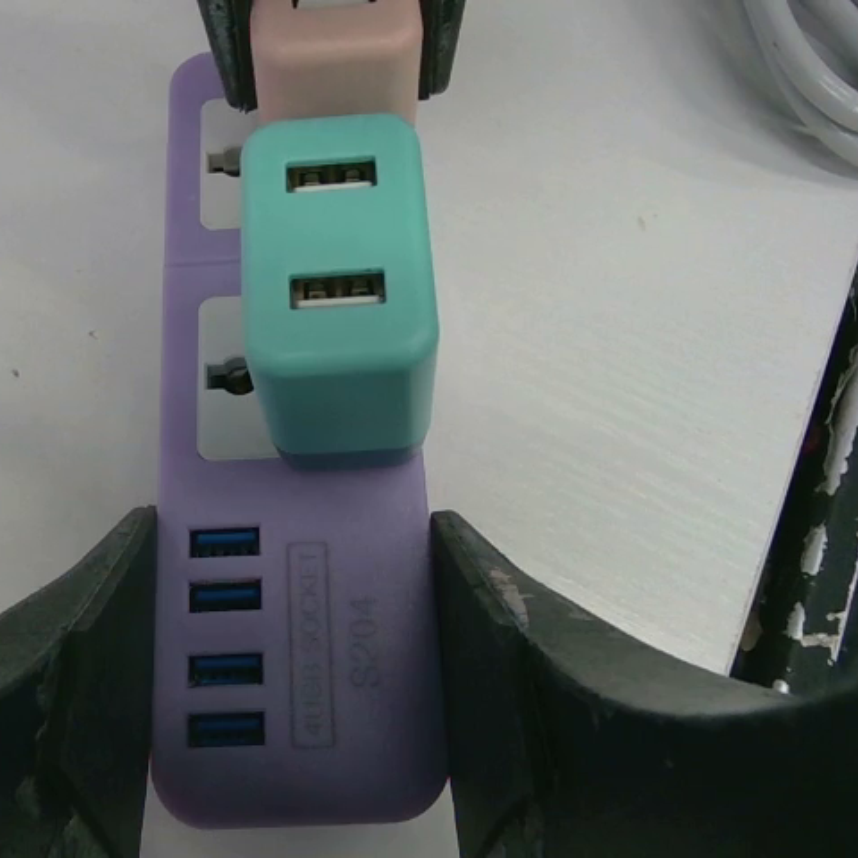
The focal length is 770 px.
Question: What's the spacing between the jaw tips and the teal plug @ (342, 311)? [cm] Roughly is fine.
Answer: 6 centimetres

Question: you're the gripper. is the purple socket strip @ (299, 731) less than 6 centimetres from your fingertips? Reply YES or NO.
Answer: YES

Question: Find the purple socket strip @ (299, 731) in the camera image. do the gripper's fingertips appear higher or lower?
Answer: higher

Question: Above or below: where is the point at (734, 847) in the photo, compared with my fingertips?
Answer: below

